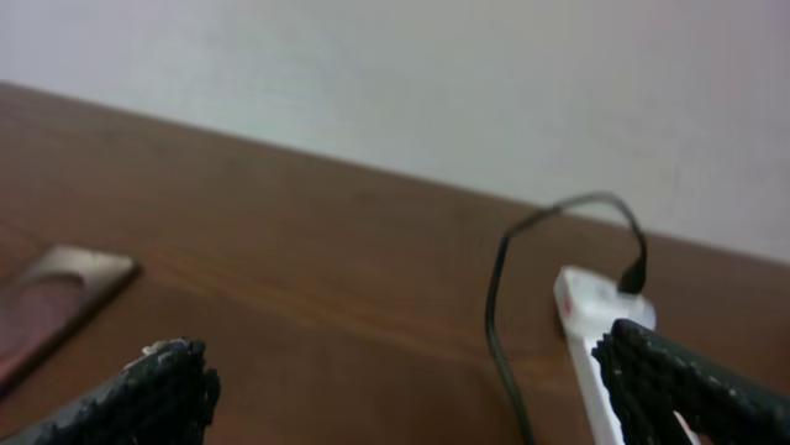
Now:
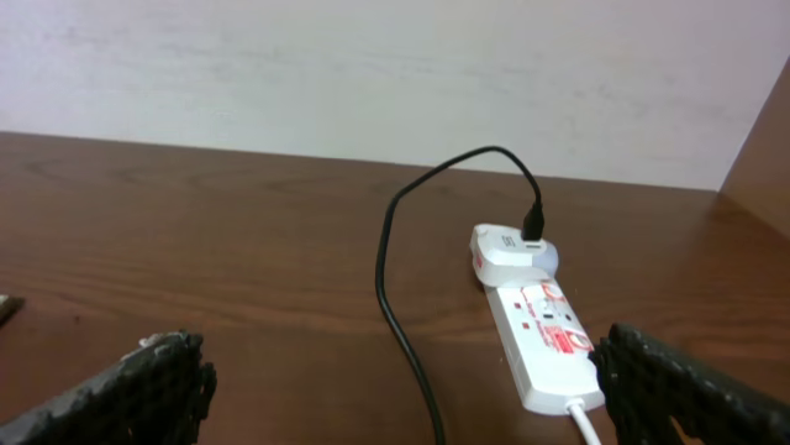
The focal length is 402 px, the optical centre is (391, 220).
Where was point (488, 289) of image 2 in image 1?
[572, 339]
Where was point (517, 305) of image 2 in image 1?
hidden
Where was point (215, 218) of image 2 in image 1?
[307, 219]
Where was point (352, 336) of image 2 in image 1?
[428, 360]
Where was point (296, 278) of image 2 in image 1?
[378, 291]
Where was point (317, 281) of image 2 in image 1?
[398, 297]
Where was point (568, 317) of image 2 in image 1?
hidden
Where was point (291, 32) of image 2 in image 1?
[402, 53]
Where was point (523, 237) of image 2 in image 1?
[619, 291]
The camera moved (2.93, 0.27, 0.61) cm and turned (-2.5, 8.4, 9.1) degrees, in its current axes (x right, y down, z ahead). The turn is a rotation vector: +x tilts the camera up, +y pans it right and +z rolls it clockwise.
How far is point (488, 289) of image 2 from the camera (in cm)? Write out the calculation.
In image 1: (572, 339)
Lens distortion: small
Corrected for the turn = (572, 339) rotated by (2.5, -8.4, -9.1) degrees = (518, 291)
Disparity in x = 518 − 488 = 30 px
Pixels from centre = 518 − 391 = 127 px
Depth = (focal length × move right − pixels from centre × move ahead) / disparity = (402 × 2.93 − 127 × 0.61) / 30 = (1177.86 − 77.47) / 30 = 1100.39 / 30 = 36.7 cm
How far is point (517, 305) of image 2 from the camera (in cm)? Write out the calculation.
In image 1: hidden, so can't triangulate
Depth ≈ 32.4 cm
